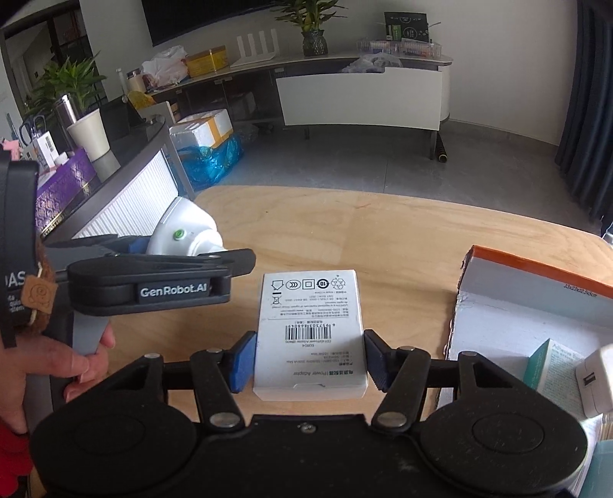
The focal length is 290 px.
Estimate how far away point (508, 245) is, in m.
0.237
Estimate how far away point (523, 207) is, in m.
0.819
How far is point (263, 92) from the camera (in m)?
1.244
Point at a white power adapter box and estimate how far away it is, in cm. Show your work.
Location: (309, 353)
Edges: (258, 337), (363, 334)
Size in the image = sqrt((363 - 258)**2 + (337 - 334)**2) = 105 px
True size ~ 4.8 cm
Distance from the camera = focal length * true size / size in the image = 290 * 4.8 / 105 = 13.3 cm
